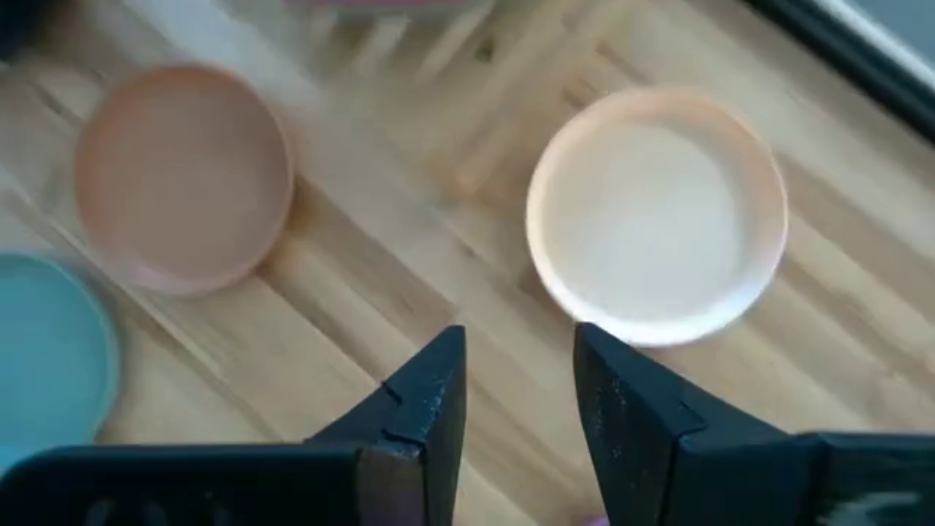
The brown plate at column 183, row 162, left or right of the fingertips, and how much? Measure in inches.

left 10.2

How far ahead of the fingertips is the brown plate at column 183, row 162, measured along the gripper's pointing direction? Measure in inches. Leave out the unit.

12.0

